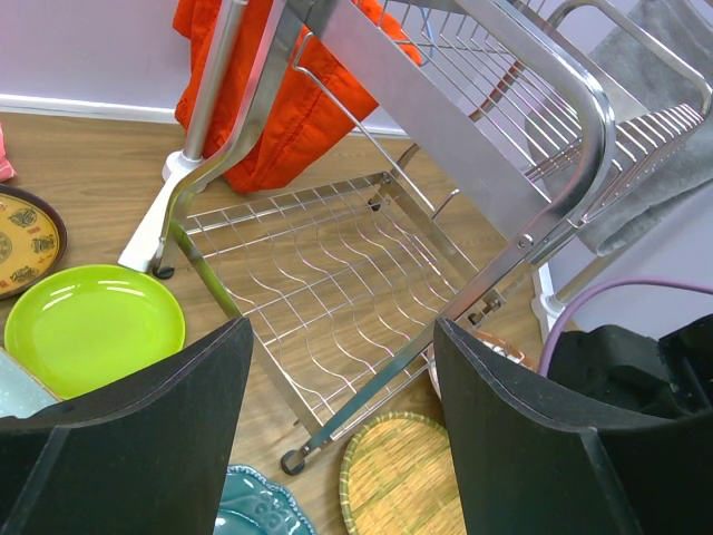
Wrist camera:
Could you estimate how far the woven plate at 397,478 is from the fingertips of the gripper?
387 millimeters, roughly.
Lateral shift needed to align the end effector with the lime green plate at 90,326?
I'd say 263 millimeters left.
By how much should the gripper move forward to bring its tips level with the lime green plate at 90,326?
Still 156 millimeters.
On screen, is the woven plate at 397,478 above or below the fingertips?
In the image, the woven plate at 397,478 is below the fingertips.
